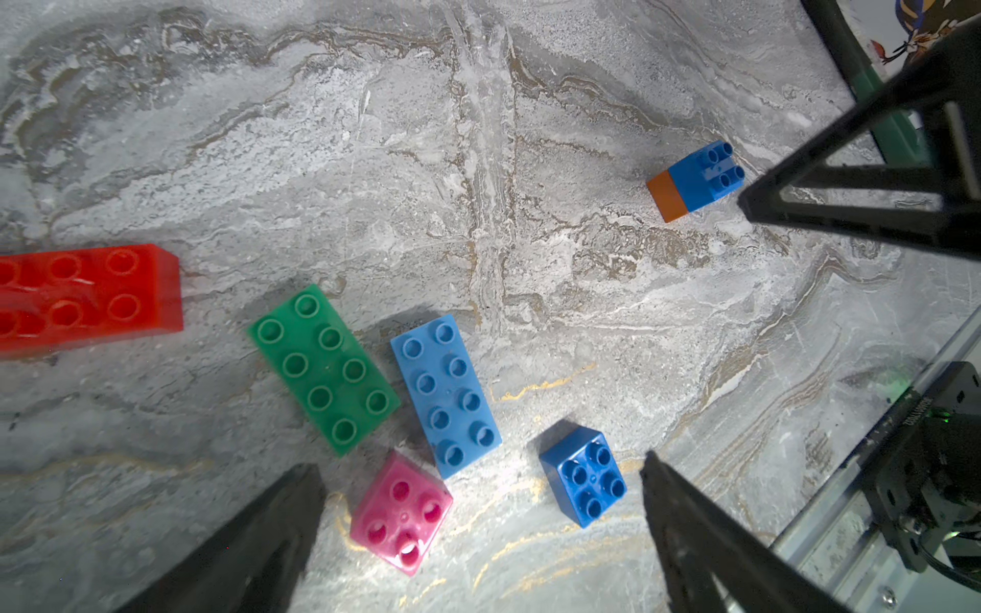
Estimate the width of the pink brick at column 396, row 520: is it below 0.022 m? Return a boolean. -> false
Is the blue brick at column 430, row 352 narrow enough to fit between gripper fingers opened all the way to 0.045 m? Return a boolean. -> true
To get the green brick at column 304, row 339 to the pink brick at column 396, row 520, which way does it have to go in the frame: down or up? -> down
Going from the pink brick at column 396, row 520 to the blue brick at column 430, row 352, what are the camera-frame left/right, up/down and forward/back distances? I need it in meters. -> right 0.01 m / up 0.06 m / forward 0.02 m
